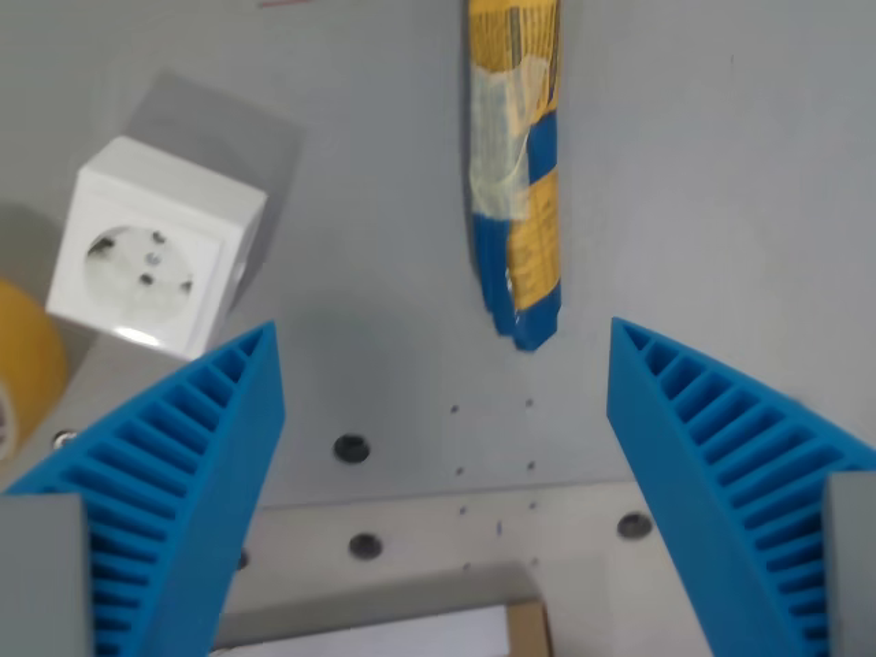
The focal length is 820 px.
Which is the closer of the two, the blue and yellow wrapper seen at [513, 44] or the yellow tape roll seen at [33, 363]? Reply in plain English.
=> The nearer to the camera, of the blue and yellow wrapper seen at [513, 44] and the yellow tape roll seen at [33, 363], is the blue and yellow wrapper.
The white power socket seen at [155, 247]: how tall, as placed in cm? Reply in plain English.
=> As it sits, the white power socket seen at [155, 247] is 5.0 centimetres tall.
